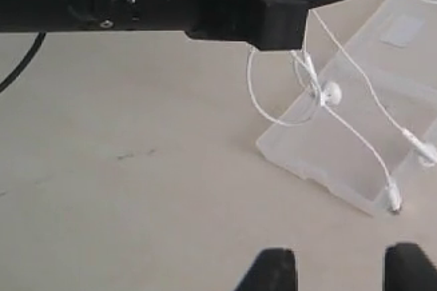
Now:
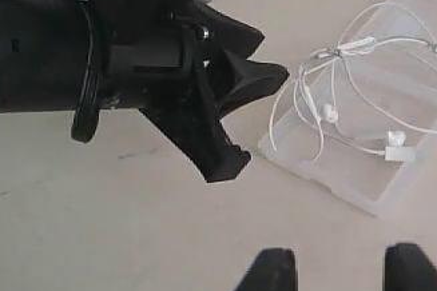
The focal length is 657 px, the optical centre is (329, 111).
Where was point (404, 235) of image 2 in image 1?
[403, 235]
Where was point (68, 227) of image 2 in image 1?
[67, 228]
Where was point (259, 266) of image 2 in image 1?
on the gripper
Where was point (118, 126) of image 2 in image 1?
[116, 127]
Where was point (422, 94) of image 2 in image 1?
[421, 94]
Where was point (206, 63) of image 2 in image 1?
moved
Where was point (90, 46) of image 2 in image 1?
moved
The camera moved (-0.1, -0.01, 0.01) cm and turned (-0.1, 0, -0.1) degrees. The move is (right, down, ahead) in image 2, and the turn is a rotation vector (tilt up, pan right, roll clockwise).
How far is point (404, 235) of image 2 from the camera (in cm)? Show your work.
Same point in image 1: (403, 235)
Lens distortion: small
Corrected for the turn = (403, 235) rotated by (0.1, 0, 0.1) degrees = (403, 234)
Shift in x = 403 − 404 = -1 px, too small to triangulate
Depth by eye ≈ 40.5 cm
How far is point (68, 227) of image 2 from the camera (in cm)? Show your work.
Same point in image 1: (67, 228)
Lens distortion: small
Corrected for the turn = (67, 228) rotated by (0.1, 0, 0.1) degrees = (67, 226)
Shift in x = 67 − 68 = -1 px, too small to triangulate
Depth by eye ≈ 50.2 cm
